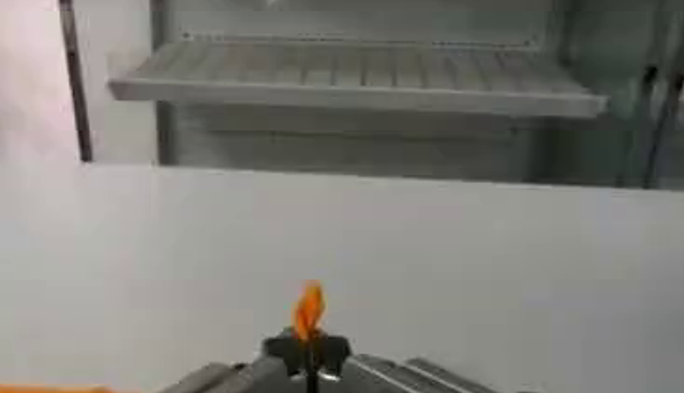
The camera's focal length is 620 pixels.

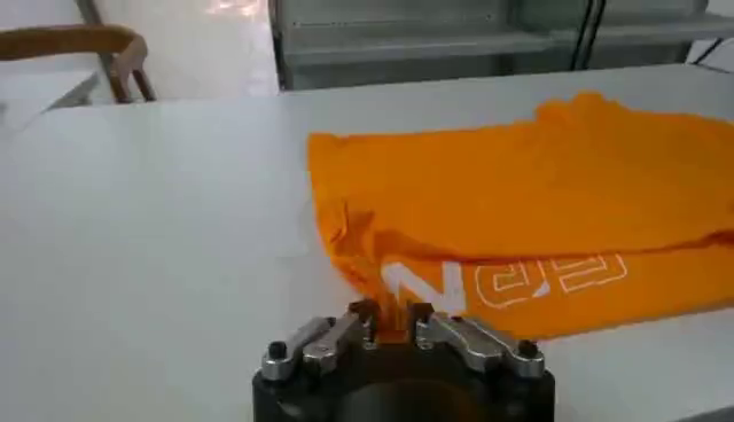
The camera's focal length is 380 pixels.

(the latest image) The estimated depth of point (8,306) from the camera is 265 millimetres.
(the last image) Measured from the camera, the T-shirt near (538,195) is 373 millimetres away.
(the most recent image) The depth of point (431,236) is 319 millimetres.
